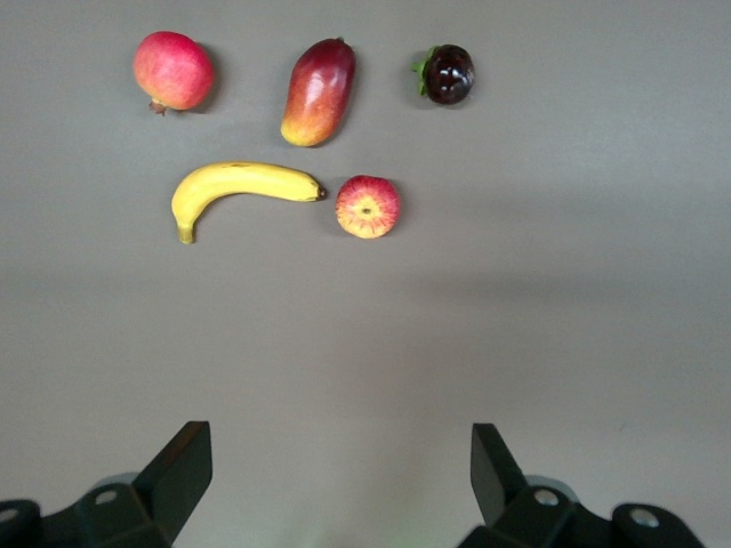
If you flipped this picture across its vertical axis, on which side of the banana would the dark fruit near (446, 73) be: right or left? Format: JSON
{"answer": "left"}

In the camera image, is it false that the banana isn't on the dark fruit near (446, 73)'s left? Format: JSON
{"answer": "yes"}

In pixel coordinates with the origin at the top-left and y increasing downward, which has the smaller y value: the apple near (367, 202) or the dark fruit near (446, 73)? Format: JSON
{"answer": "the dark fruit"}

